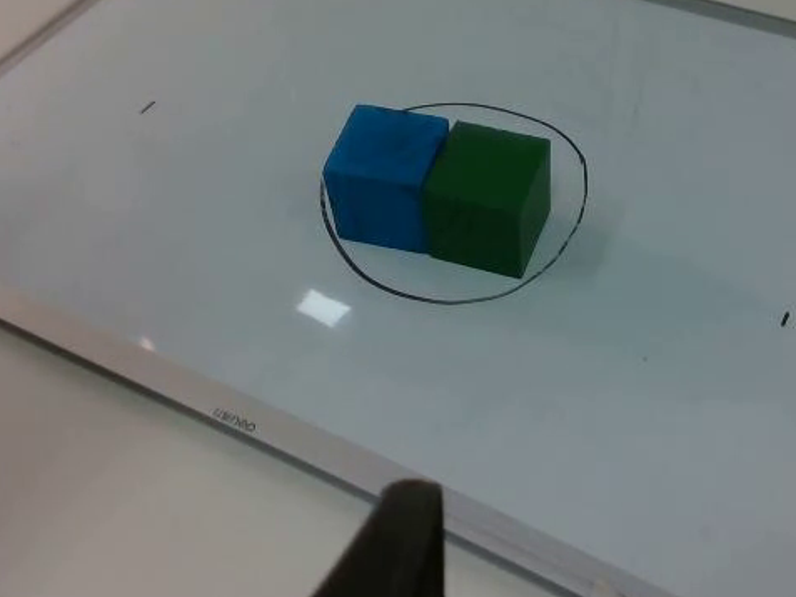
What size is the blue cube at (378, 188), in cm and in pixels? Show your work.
Physical span ≈ 6.6 cm
Opposite edges: (369, 242), (393, 111)
Apparent span = √((393 - 369)² + (242 - 111)²) = 133 px
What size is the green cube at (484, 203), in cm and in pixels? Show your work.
Physical span ≈ 6.8 cm
Opposite edges: (470, 266), (502, 130)
Apparent span = √((502 - 470)² + (266 - 130)²) = 140 px
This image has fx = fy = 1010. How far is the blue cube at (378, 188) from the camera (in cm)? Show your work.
Distance from the camera = focal length · physical span / apparent span = 1010 · 6.6 / 133 = 50.1 cm
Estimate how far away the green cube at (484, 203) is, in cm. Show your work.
Distance from the camera = focal length · physical span / apparent span = 1010 · 6.8 / 140 = 49.1 cm
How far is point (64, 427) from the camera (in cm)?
45.5
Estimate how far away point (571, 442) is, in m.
0.438
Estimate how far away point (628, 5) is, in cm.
64.4
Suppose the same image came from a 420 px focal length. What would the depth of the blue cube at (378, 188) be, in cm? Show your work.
Distance from the camera = focal length · physical span / apparent span = 420 · 6.6 / 133 = 20.8 cm
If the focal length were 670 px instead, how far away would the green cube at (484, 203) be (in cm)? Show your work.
Distance from the camera = focal length · physical span / apparent span = 670 · 6.8 / 140 = 32.5 cm
